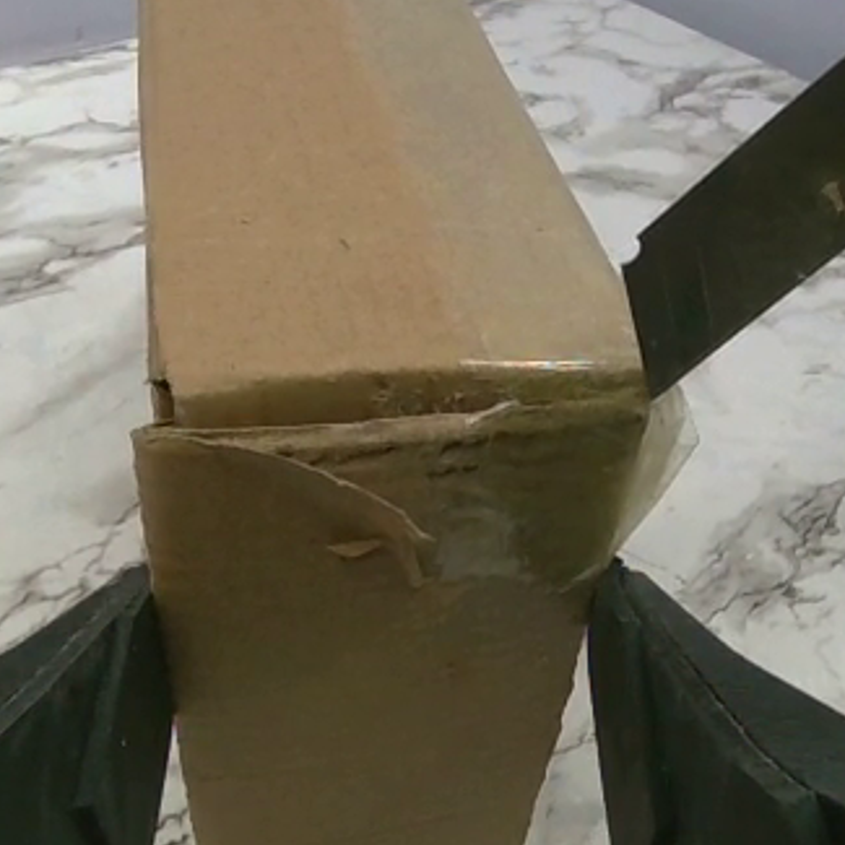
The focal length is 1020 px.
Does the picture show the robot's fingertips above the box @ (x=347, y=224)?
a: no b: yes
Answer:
a
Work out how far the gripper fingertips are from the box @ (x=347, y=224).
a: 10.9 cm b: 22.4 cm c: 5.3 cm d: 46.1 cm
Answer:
c
